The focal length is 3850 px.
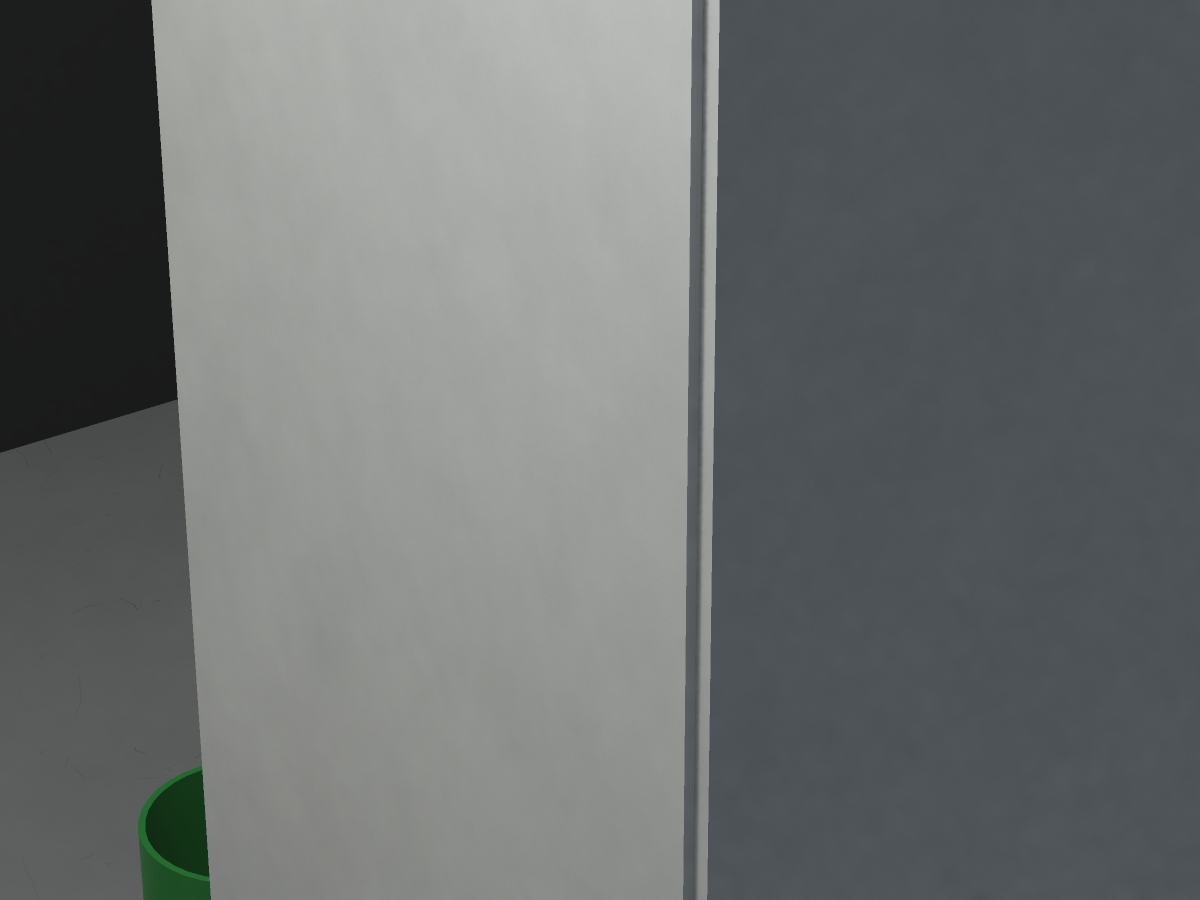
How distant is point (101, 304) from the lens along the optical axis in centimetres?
206.5

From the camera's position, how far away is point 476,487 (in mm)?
1199

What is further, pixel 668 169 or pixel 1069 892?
pixel 1069 892

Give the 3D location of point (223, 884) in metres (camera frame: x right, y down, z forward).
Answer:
(-0.146, 0.169, 1.497)

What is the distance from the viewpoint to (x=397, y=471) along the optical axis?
1248mm

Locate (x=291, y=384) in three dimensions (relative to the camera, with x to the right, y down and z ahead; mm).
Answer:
(-105, -22, 1305)

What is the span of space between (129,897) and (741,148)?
794 millimetres

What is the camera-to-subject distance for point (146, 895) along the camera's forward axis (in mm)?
1617

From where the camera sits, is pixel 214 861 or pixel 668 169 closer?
pixel 668 169

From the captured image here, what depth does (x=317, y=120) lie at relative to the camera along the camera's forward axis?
4.032 feet

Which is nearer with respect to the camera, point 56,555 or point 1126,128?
point 1126,128

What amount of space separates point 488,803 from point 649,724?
0.132m

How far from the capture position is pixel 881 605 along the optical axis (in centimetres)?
113.0

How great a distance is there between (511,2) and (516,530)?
177mm

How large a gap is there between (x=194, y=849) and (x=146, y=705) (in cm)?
20.3

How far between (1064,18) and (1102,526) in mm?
175

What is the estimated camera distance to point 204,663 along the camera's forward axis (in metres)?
1.449

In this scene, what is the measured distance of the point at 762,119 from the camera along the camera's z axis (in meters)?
1.025

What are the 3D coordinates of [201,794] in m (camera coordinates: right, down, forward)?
(-0.172, 0.148, 1.656)

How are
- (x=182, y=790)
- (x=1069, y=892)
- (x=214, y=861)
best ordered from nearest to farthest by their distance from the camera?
(x=1069, y=892) → (x=214, y=861) → (x=182, y=790)

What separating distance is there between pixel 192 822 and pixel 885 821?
0.556 metres

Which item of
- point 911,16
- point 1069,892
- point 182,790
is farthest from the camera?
point 182,790

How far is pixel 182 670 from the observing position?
6.185 feet
